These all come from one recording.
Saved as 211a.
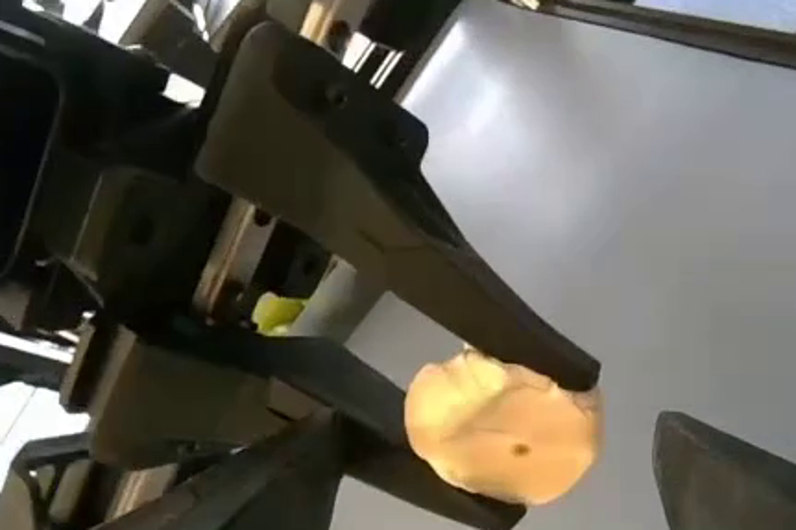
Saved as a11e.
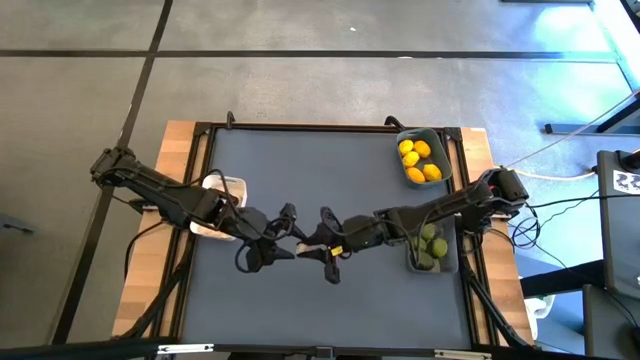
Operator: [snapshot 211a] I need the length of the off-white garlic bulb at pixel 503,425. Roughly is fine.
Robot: approximately 32 mm
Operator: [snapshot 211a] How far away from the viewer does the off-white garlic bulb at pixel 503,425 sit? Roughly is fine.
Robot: approximately 92 mm
